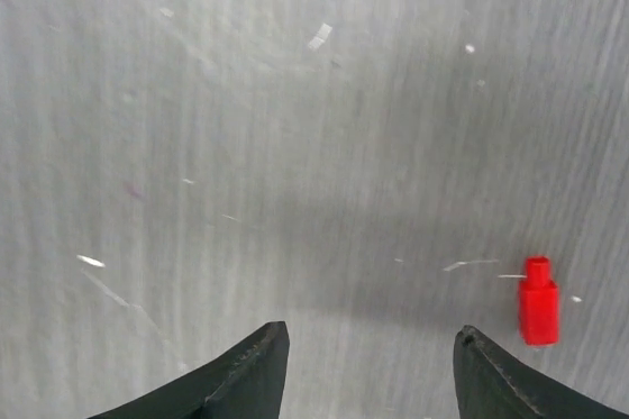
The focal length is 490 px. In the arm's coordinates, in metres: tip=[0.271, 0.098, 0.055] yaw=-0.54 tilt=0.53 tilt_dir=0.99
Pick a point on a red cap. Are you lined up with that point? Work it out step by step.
Red cap: pixel (538, 287)
Spot straight below the gripper: (365, 281)
Gap right in the image ~ 0.065 m
Gap up in the image ~ 0.002 m
Image right, in the arm's axes = (cos(yaw), sin(yaw)) = (cos(-0.54), sin(-0.54)) = (0.858, -0.514)
Image up, in the arm's axes = (-sin(yaw), cos(yaw)) = (0.514, 0.858)
Move = gap right * image right + gap up * image up = 0.065 * (0.858, -0.514) + 0.002 * (0.514, 0.858) = (0.057, -0.032) m
New position = tip + move = (0.271, 0.098) + (0.057, -0.032) = (0.328, 0.066) m
Distance to move = sqrt(0.057**2 + (-0.032)**2) = 0.065 m
Lined up (within 0.02 m)? 0.065 >= 0.02, so no
